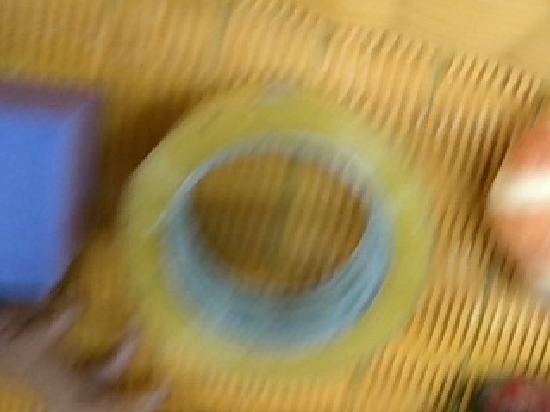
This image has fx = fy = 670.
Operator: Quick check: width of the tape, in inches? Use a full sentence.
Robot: For the tape, the width is 4.3 inches.
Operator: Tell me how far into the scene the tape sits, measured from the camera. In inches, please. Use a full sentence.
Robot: In this image, the depth of the tape is roughly 9.7 inches.
